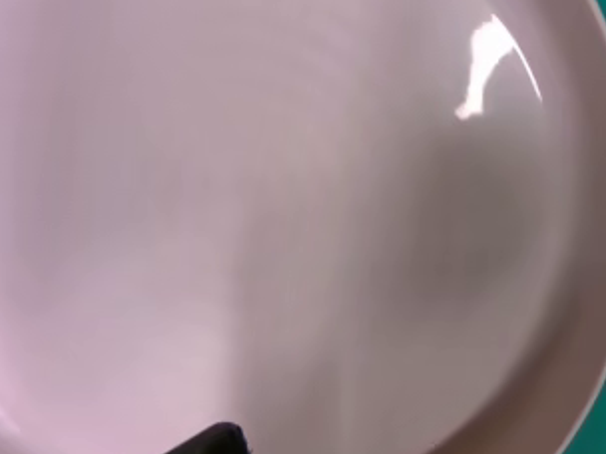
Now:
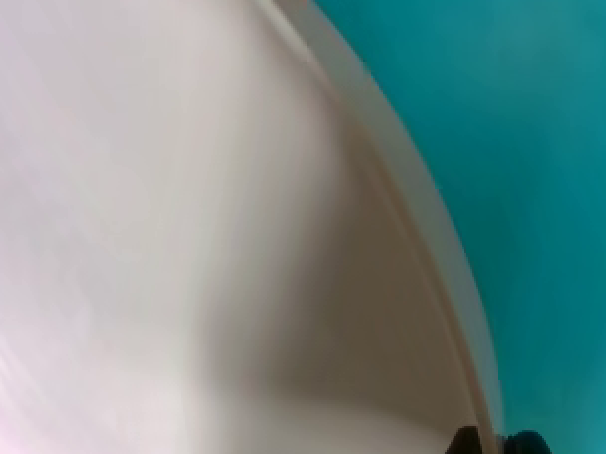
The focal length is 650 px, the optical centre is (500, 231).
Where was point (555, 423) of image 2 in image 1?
out of view
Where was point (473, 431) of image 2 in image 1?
on the gripper
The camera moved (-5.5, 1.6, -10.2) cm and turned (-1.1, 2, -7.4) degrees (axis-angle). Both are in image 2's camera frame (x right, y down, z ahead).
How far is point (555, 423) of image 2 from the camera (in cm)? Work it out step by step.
Match in image 1: out of view, so can't triangulate
Estimated depth ~ 27.4 cm
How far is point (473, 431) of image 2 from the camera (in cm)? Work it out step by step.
Match in image 1: it moves with the camera, so can't triangulate
Estimated depth ~ 9.0 cm
